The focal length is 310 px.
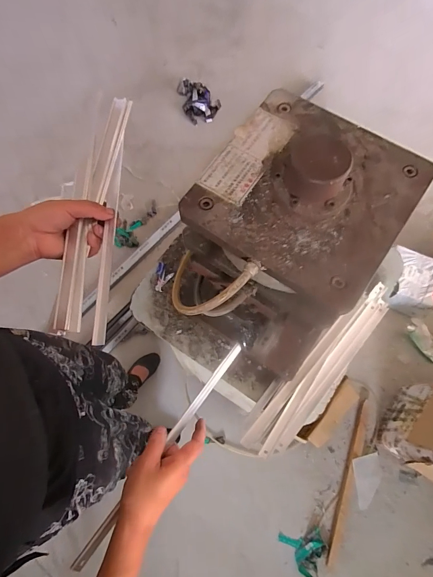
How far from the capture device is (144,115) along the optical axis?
192.1 centimetres

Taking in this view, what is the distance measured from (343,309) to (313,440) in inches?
42.60

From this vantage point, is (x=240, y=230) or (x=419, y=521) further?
(x=419, y=521)

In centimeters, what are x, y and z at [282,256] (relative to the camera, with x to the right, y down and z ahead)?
(7.1, -3.2, 35.1)

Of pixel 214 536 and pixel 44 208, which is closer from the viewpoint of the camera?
pixel 44 208

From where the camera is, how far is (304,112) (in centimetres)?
43.5

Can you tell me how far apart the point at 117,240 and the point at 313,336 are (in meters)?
1.33

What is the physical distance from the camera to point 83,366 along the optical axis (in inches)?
25.97

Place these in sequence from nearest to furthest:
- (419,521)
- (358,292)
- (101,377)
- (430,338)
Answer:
(358,292), (101,377), (419,521), (430,338)

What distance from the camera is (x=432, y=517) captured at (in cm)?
120.8

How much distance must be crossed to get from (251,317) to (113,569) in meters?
0.38

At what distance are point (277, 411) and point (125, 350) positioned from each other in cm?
103.6

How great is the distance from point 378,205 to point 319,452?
124.4cm

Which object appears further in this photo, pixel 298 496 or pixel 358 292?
pixel 298 496

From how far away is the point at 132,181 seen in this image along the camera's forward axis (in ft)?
6.13

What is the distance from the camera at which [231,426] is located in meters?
1.28

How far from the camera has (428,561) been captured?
117.6cm

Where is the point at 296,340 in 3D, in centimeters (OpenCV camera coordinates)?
(13.4, 9.1, 52.6)

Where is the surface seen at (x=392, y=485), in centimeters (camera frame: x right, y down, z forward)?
(75.1, 84.7, 127.7)

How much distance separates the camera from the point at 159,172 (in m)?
1.93

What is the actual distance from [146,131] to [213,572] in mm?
2239

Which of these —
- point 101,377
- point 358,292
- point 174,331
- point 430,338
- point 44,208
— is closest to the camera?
point 358,292

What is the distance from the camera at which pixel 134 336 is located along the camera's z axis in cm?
147.2
